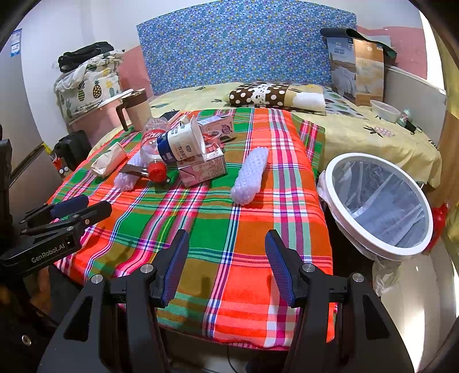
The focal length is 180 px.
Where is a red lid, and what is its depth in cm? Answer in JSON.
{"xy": [157, 170], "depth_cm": 24.7}
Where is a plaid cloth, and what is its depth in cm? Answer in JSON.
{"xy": [227, 298], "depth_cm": 13.4}
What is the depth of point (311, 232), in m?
0.18
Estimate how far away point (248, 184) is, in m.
0.20
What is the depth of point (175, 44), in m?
1.08
